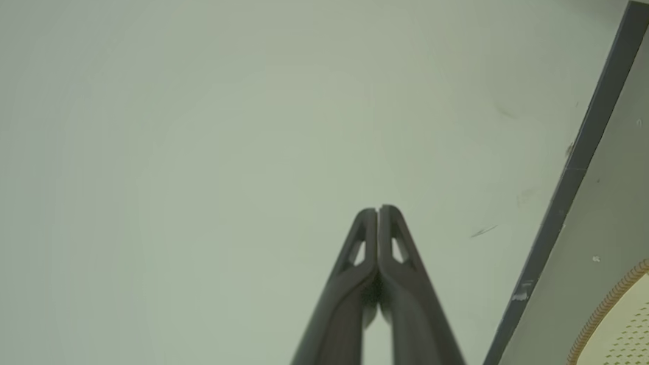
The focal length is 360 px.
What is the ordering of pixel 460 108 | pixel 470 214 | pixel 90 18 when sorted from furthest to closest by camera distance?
1. pixel 470 214
2. pixel 460 108
3. pixel 90 18

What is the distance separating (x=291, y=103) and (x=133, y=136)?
0.762ft

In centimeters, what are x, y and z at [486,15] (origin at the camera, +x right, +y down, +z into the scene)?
(21.7, -22.4, 48.1)

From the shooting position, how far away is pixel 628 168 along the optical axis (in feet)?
1.633

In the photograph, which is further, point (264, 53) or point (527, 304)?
point (527, 304)

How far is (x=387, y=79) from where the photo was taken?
0.528 metres

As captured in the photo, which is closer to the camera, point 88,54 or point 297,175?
point 88,54

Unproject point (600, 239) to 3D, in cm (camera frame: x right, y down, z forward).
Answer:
(45.4, 9.2, 55.2)

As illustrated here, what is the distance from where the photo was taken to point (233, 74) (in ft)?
1.693

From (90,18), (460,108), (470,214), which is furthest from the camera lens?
(470,214)

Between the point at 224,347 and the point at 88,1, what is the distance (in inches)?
23.57

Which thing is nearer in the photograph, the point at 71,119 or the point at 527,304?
the point at 71,119

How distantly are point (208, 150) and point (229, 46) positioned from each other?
164 mm

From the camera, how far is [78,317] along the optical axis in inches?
26.72

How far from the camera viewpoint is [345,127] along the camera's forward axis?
570mm

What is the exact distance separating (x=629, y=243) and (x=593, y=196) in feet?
0.333

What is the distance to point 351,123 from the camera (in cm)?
56.6

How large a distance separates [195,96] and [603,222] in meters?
0.654

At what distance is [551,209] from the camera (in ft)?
2.230

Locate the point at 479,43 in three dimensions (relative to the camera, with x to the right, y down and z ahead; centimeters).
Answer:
(21.7, -19.5, 50.3)

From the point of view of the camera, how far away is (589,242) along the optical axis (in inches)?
22.70

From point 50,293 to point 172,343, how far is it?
222 millimetres

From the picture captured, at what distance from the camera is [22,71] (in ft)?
1.617
